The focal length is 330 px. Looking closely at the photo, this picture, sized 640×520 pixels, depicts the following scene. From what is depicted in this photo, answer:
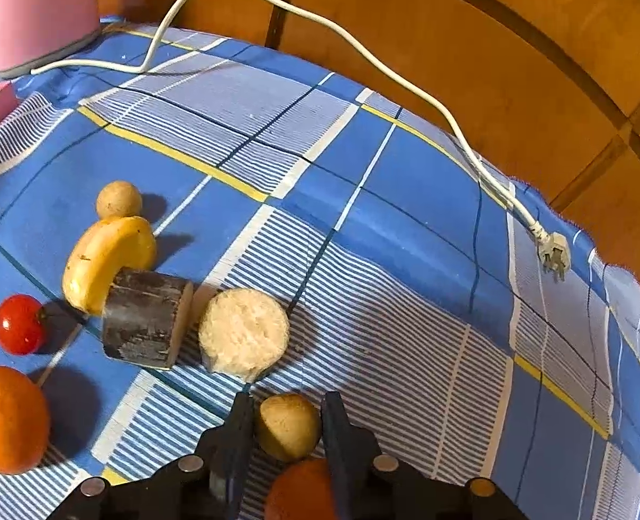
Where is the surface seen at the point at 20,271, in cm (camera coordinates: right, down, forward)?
(-14.2, -0.2, 10.7)

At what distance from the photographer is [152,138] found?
0.18m

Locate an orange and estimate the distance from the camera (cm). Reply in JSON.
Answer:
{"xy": [307, 514], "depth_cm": 7.5}

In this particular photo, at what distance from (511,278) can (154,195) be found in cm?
24.2

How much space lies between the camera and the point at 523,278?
0.22 metres

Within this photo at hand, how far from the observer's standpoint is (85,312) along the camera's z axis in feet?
0.37

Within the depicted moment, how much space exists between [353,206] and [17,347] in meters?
0.18

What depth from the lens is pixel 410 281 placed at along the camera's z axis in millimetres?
176

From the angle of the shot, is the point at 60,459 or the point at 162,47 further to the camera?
the point at 162,47

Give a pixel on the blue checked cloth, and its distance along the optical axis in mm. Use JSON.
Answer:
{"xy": [400, 242], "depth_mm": 189}

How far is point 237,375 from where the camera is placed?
0.11m

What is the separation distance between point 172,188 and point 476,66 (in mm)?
303

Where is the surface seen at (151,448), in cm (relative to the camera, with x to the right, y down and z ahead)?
(-6.2, 6.8, 9.3)

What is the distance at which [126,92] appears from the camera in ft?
0.66

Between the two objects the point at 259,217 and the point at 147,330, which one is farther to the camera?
the point at 259,217

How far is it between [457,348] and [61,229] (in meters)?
0.22

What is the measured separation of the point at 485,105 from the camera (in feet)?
0.93

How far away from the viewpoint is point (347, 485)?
0.220 ft

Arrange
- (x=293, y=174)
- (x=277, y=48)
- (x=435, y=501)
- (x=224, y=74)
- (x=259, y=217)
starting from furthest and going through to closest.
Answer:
(x=277, y=48) → (x=224, y=74) → (x=293, y=174) → (x=259, y=217) → (x=435, y=501)
